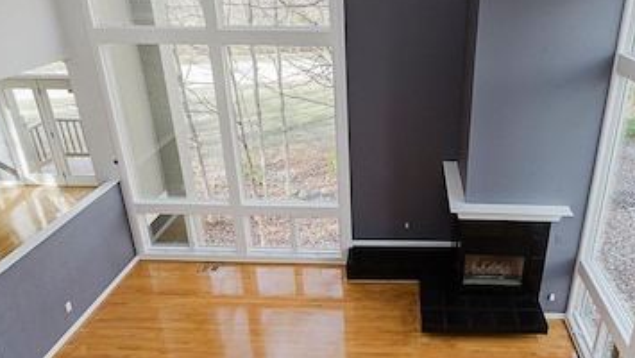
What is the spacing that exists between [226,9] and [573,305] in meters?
4.88

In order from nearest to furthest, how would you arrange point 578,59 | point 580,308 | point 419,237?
point 578,59 → point 580,308 → point 419,237

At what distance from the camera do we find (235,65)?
563 centimetres

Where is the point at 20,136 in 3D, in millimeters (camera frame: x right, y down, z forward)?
(-3330, -500, 6339)

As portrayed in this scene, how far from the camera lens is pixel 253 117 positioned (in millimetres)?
5828

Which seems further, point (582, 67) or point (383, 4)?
point (383, 4)

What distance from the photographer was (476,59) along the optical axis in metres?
3.90

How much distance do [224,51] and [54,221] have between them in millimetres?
2438

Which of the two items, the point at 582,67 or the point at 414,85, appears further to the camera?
the point at 414,85

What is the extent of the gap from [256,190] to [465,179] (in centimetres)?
284

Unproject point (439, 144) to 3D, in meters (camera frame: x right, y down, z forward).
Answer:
(1.44, -0.41, 5.45)

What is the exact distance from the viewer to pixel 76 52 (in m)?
5.74

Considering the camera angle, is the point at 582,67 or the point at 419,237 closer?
the point at 582,67

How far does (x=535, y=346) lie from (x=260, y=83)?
13.5 ft

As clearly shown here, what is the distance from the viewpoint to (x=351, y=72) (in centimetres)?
533

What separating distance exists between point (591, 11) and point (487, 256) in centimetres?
255

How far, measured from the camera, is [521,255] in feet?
15.1

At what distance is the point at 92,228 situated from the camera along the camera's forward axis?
5.87 meters

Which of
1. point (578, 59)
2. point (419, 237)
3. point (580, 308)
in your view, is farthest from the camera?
point (419, 237)

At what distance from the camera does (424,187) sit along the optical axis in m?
5.69

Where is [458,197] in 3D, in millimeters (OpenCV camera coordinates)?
(1384, 181, 4495)

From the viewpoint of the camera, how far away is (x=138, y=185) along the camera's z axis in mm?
6437

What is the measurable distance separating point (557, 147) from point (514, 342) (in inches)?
81.9
